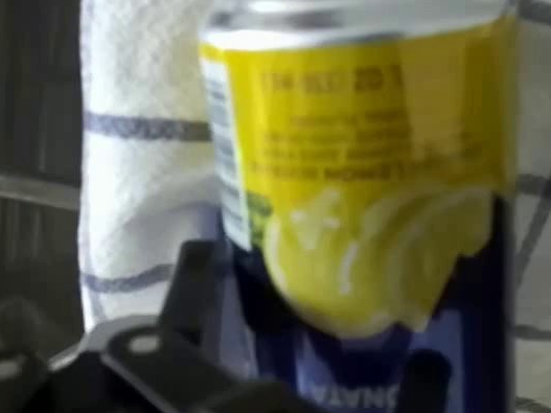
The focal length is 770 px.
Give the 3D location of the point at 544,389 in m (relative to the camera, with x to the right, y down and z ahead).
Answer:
(0.070, 0.047, 0.198)

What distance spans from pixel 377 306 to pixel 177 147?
59 millimetres

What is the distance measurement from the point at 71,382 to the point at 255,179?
0.162 ft

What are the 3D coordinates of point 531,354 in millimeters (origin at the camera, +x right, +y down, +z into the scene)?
(65, 38, 194)

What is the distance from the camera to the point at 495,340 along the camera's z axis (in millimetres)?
154

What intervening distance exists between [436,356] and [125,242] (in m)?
0.075

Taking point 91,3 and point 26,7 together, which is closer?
point 91,3

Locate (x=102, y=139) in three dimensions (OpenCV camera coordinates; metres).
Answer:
(-0.038, -0.015, 0.170)

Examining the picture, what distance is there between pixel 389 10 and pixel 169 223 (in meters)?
0.073

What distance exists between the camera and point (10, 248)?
0.821 ft

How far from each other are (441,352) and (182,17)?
0.087 m

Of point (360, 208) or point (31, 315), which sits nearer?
point (360, 208)

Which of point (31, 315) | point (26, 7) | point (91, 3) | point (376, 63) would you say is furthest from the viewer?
point (31, 315)

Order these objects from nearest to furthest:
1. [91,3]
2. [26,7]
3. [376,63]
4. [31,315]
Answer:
[376,63], [91,3], [26,7], [31,315]

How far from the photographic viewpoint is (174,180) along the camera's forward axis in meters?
0.173

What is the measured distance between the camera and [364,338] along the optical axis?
14.5 centimetres

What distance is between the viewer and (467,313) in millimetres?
149

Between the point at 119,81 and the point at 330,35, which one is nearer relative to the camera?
the point at 330,35

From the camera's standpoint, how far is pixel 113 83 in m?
0.166

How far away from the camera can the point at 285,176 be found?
13.8 centimetres

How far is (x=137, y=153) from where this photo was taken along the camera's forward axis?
0.171 m

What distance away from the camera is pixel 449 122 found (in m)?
0.135
